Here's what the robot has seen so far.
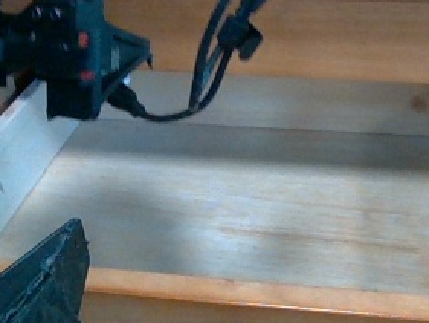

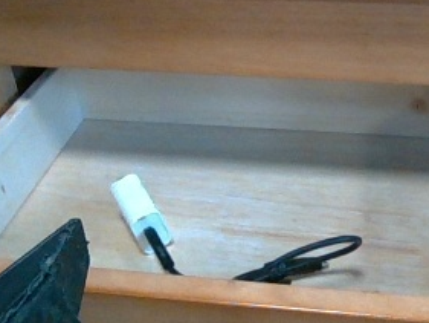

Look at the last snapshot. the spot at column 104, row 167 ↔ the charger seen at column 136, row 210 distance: 9 cm
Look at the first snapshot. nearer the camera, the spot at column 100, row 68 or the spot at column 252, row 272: The spot at column 100, row 68
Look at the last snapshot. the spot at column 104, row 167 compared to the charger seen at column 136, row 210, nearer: The charger seen at column 136, row 210
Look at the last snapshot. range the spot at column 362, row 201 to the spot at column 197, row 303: 23 cm
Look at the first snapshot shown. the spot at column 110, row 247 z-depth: 46 cm
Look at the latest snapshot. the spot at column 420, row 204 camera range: 46 cm
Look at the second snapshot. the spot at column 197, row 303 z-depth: 28 cm
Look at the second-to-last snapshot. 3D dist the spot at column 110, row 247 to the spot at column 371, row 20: 24 cm
